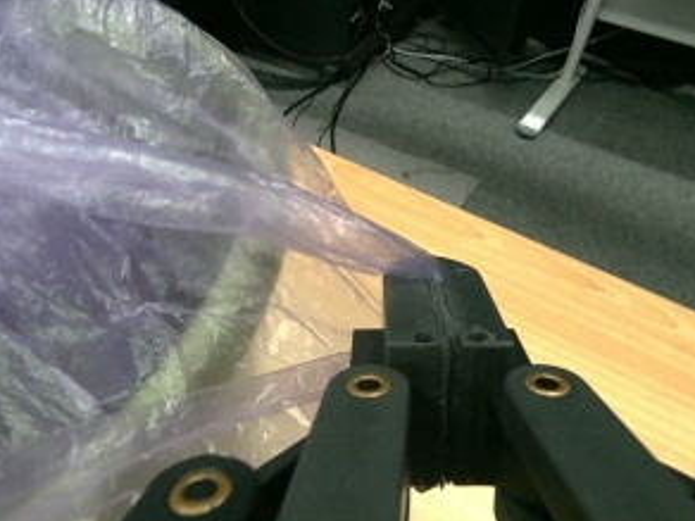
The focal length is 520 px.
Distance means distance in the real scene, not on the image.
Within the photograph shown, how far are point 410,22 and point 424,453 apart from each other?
2046mm

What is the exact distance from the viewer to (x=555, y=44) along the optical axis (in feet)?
5.760

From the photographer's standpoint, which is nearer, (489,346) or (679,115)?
(489,346)

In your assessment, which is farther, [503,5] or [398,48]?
[398,48]

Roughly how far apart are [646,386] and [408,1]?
184.9 cm

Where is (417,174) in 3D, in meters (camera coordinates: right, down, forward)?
(0.197, -0.237, 1.428)

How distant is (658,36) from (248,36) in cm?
134.3

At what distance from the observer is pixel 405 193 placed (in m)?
0.413

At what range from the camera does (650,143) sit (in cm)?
154.9

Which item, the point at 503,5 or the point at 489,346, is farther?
the point at 503,5

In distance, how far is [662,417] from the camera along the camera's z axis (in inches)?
11.39

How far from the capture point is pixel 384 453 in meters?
0.057

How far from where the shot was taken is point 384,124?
157.9 cm

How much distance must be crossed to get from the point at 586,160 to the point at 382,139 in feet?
2.000

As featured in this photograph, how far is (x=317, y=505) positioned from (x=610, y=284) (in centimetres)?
35.9

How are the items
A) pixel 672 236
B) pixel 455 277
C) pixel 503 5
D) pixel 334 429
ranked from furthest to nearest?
pixel 503 5 > pixel 672 236 > pixel 455 277 > pixel 334 429

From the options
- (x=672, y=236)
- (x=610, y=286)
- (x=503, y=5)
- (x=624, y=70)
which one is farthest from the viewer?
(x=624, y=70)

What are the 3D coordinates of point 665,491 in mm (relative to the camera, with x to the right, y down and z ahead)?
(31, 23, 48)

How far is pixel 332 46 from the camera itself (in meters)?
1.560

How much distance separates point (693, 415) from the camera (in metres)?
0.290

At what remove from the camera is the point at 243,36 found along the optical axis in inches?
61.43

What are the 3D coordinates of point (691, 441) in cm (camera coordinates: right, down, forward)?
(19.5, 10.3, 27.9)
